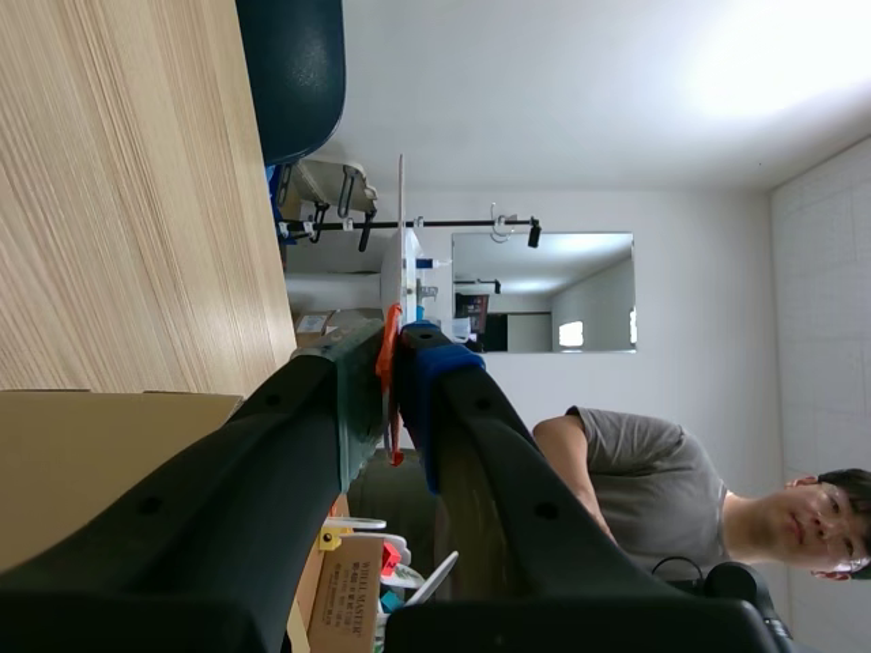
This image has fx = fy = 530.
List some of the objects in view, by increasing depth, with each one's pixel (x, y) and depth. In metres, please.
cardboard box: [66, 456], 0.169 m
dark blue chair: [296, 61], 0.494 m
cardboard box: [343, 618], 0.657 m
white plastic utensil: [362, 524], 0.724 m
white plastic utensil: [402, 576], 0.763 m
white plastic utensil: [399, 543], 0.779 m
white plastic utensil: [437, 577], 0.805 m
cardboard box: [309, 327], 2.149 m
wall mirror: [574, 293], 2.826 m

